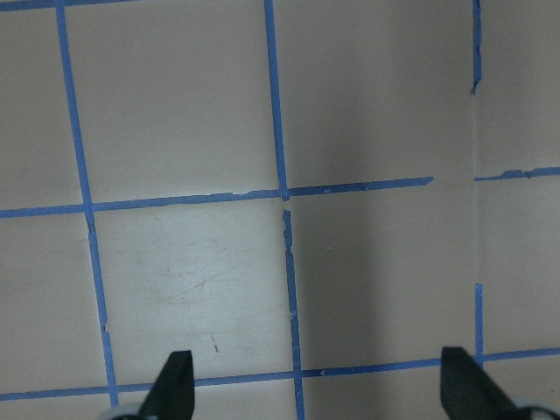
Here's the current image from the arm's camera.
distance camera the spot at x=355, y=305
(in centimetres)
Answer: approximately 52.3 cm
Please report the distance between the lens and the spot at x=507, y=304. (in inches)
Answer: approximately 20.8 in
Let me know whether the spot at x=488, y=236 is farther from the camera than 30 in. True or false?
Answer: false
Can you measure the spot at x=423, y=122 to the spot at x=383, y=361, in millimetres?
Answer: approximately 312 mm
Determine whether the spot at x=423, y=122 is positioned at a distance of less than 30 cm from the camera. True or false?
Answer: false
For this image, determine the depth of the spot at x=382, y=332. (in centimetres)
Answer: approximately 52.8 cm
